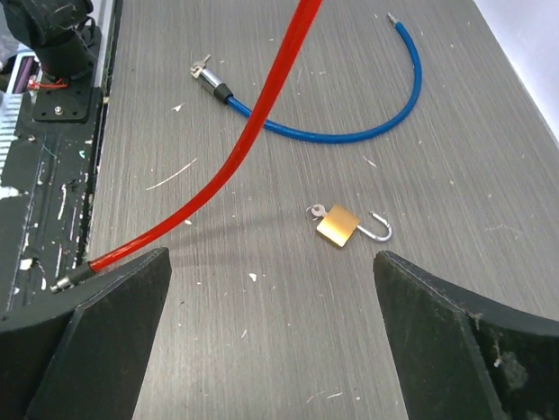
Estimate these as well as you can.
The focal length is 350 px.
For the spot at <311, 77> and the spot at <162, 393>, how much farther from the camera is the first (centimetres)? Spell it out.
Twenty-four centimetres
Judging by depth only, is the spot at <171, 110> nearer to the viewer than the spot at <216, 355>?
No
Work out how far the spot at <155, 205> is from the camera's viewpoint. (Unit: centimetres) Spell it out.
Forty-five centimetres
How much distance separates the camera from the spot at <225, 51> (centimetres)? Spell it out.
Fifty-nine centimetres
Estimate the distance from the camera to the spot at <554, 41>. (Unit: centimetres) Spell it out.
Sixty centimetres
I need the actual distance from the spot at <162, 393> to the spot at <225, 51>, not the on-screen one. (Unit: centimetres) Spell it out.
Fifty-one centimetres
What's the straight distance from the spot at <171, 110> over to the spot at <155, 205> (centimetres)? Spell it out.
Sixteen centimetres
